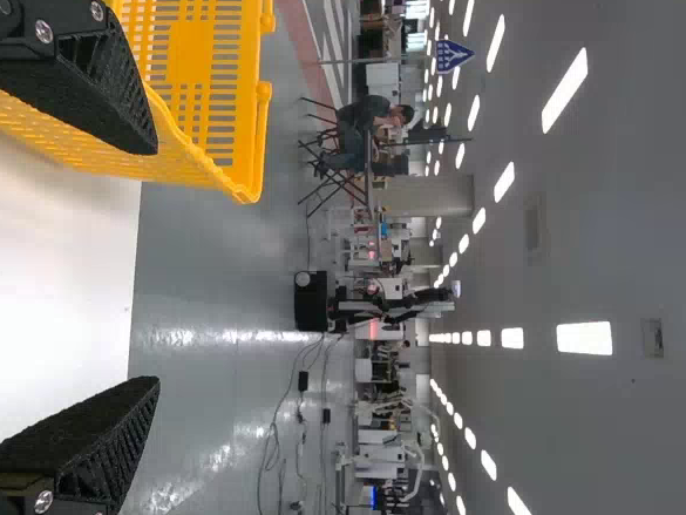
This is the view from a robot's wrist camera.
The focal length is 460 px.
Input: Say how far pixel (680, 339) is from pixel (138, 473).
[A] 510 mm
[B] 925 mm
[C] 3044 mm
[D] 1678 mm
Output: [C] 3044 mm
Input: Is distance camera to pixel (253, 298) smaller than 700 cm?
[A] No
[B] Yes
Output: [B] Yes
